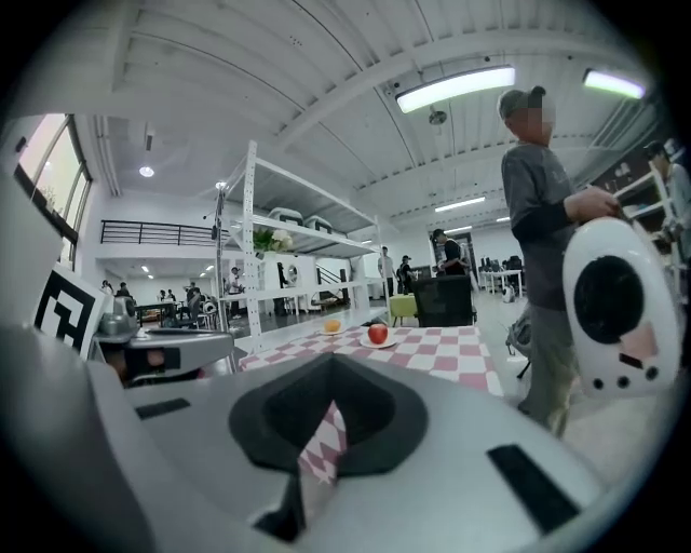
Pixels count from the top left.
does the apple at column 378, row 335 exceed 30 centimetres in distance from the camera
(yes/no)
Yes
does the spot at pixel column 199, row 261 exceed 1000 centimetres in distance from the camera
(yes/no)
No
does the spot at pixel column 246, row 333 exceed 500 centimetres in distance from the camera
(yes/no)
No
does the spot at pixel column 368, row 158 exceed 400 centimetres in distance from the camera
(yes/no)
No
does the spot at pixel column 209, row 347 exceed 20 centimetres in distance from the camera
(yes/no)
No
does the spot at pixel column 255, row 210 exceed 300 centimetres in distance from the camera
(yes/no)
No
